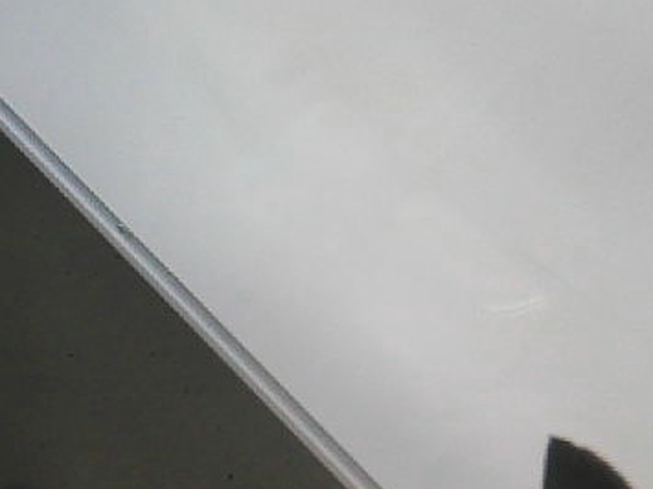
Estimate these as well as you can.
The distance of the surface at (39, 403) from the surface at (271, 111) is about 31.3 in.
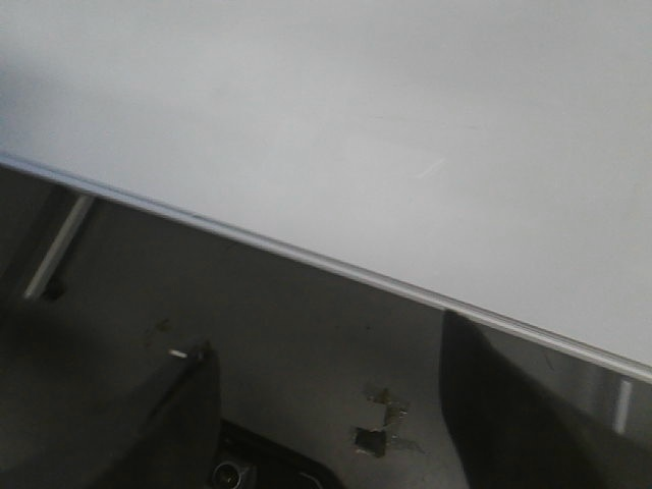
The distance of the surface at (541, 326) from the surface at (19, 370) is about 44.4 in.
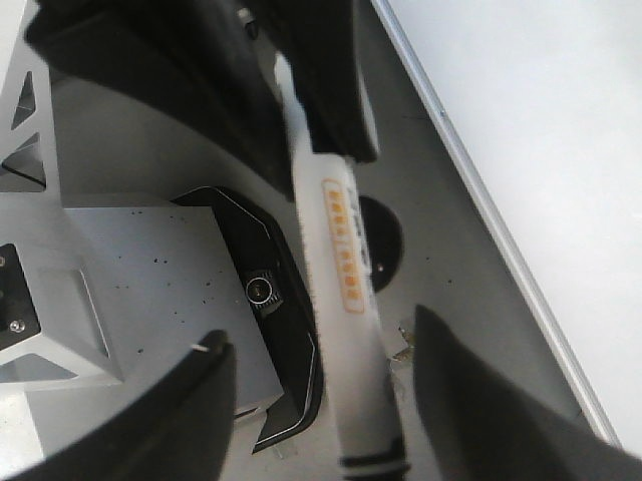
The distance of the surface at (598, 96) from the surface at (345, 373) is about 11.6 in.
